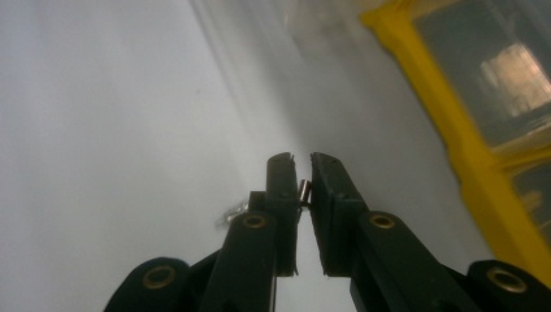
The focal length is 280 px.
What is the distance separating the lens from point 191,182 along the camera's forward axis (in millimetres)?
174

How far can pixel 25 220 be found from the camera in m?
0.162

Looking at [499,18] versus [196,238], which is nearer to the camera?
[196,238]

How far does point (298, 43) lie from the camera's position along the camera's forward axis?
0.205 m

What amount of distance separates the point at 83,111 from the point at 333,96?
0.542 ft

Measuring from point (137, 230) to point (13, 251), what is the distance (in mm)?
67

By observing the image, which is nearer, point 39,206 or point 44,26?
point 39,206

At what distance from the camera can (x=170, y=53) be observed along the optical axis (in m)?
0.196

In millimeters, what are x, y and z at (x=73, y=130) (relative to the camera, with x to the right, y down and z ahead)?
(-127, -17, 177)

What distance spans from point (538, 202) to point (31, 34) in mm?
327

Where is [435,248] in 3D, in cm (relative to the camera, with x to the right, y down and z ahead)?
(10.2, 5.8, 17.6)

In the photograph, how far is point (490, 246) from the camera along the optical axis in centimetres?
17.5

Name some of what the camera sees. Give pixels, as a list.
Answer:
- small metal screw (303, 190)

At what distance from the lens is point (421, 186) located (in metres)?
0.185

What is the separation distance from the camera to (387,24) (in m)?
0.188

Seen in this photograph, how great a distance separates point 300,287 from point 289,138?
3.60 inches

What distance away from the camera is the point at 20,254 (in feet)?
0.516

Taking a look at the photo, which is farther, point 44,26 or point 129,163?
point 44,26
